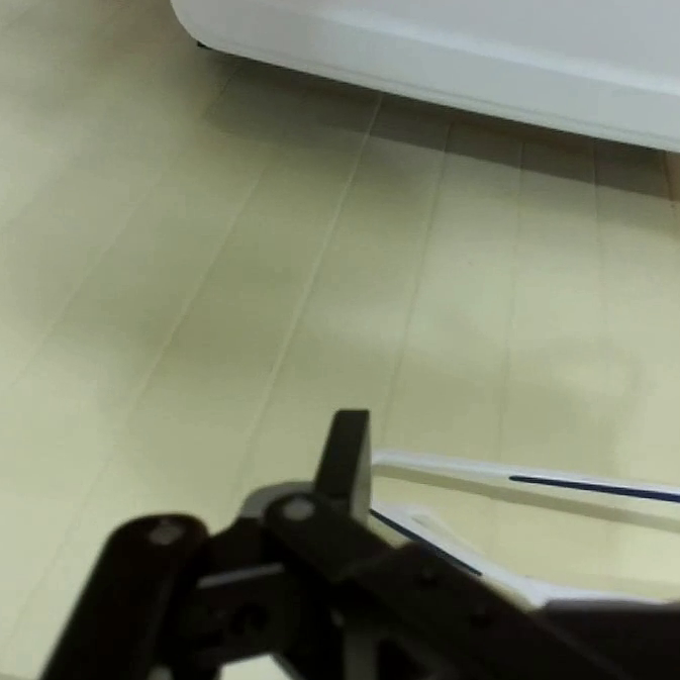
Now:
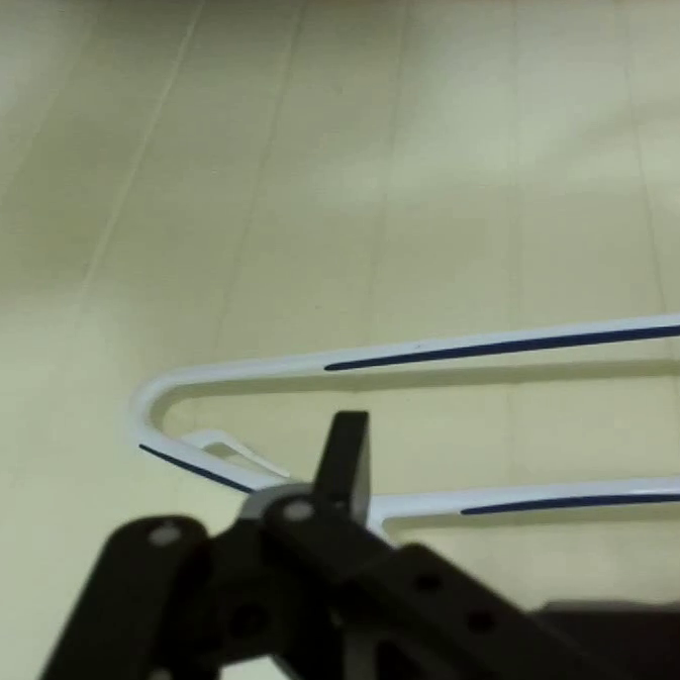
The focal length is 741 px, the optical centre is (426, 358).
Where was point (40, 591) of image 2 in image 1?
hidden
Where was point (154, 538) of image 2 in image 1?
on the gripper
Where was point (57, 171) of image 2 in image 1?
[244, 288]
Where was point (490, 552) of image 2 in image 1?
hidden
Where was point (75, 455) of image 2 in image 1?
hidden
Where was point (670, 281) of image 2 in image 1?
out of view
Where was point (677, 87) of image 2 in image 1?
out of view
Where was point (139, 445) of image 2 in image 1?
hidden
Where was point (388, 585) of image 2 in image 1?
on the gripper
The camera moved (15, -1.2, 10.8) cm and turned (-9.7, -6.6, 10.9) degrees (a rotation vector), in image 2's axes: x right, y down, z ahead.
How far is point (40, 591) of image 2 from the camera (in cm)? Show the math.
Same point in image 1: hidden, so can't triangulate
Depth by eye ≈ 33.6 cm
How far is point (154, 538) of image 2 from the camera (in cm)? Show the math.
Same point in image 1: it moves with the camera, so can't triangulate
Depth by eye ≈ 10.5 cm
